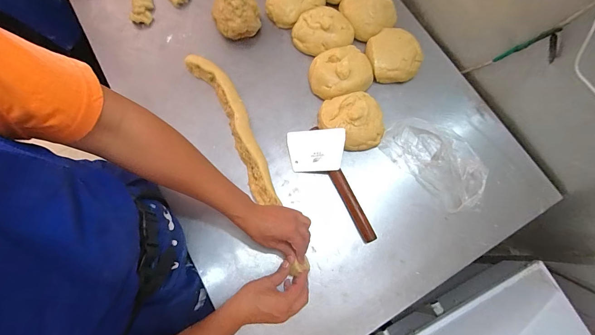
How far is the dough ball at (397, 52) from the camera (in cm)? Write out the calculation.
Edges: (365, 54), (423, 54)
Real size ≈ 14.7 cm
Apparent size = 423 - 365 = 58 px
Focal length ≈ 290 px
Depth = focal length * real size / apparent size = 290 * 14.7 / 58 = 73.5 cm
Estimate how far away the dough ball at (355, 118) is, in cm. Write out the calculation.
Edges: (317, 121), (383, 121)
Real size ≈ 15.1 cm
Apparent size = 383 - 317 = 66 px
Depth = focal length * real size / apparent size = 290 * 15.1 / 66 = 66.3 cm
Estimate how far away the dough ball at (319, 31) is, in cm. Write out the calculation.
Edges: (292, 41), (349, 22)
Real size ≈ 15.3 cm
Apparent size = sqrt((349 - 292)^2 + (41 - 22)^2) = 60 px
Depth = focal length * real size / apparent size = 290 * 15.3 / 60 = 74.0 cm
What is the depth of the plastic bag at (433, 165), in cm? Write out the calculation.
Edges: (395, 123), (479, 203)
Real size ≈ 25.8 cm
Apparent size = sqrt((479 - 395)^2 + (203 - 123)^2) = 116 px
Depth = focal length * real size / apparent size = 290 * 25.8 / 116 = 64.5 cm
